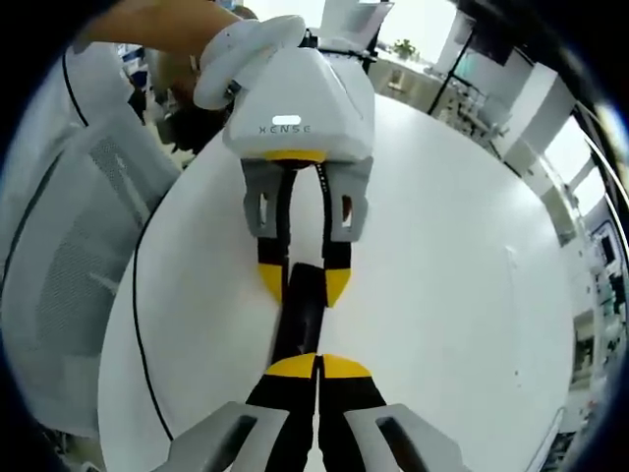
camera depth of pixel <405, 334>: 197 mm.
remote (x, y): <300, 315>
closest between pixel <384, 274> and pixel <199, 351>: Pixel <199, 351>.
